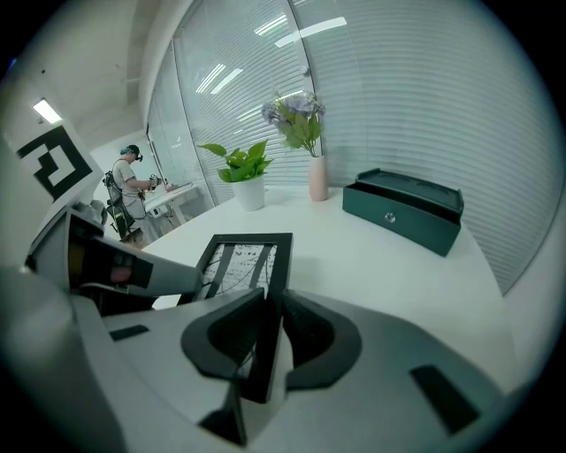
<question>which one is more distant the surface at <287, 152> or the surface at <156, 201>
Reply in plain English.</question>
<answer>It would be the surface at <156, 201>.</answer>
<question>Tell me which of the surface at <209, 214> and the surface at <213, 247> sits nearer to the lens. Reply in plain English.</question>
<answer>The surface at <213, 247> is nearer the lens.</answer>
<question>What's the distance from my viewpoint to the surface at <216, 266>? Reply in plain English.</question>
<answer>Close to 14.1 cm.</answer>
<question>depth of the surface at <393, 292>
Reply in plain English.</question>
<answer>That's 12.6 cm.</answer>
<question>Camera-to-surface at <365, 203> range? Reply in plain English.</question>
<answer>Around 24.5 cm.</answer>
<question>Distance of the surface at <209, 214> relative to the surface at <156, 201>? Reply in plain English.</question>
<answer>Looks like 146.0 cm.</answer>
